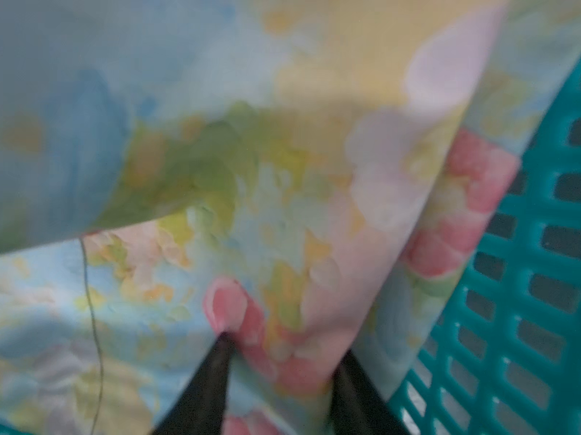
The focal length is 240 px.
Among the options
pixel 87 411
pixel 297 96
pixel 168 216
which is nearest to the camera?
pixel 297 96

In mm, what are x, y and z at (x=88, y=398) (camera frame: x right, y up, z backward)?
(-89, -75, -105)

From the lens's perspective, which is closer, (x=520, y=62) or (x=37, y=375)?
(x=520, y=62)

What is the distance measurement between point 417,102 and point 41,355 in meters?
0.167

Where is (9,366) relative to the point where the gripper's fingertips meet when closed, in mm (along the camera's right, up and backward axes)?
(-118, -13, -7)

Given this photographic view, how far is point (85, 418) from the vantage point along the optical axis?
10.6cm

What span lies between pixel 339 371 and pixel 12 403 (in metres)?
0.144

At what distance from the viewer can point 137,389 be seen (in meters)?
0.103

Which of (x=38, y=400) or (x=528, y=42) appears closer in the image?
(x=528, y=42)

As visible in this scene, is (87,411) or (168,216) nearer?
(168,216)

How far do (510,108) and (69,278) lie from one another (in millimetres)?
160

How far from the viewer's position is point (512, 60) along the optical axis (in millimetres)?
67

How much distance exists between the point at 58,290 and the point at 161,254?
0.051m

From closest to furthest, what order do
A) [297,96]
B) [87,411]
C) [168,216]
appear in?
1. [297,96]
2. [168,216]
3. [87,411]

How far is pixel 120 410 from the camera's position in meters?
0.105

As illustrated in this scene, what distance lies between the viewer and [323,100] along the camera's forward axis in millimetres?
62

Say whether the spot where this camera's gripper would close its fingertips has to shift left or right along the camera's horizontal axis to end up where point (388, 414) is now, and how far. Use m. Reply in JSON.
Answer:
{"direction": "right", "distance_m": 0.029}

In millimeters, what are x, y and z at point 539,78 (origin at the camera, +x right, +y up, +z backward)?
(66, 35, -67)

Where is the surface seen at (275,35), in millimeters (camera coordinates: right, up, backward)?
(-4, 45, -63)

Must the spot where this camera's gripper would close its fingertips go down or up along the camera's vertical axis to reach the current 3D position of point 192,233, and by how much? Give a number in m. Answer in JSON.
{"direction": "up", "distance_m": 0.043}

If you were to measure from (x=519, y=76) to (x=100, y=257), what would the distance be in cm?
14.7

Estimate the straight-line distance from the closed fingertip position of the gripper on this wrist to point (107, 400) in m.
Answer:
0.079

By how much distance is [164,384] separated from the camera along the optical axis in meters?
0.101

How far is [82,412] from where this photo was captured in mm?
106

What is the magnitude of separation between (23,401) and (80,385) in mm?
27

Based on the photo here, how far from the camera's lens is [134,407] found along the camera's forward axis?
10.5cm

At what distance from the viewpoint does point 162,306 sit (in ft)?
0.305
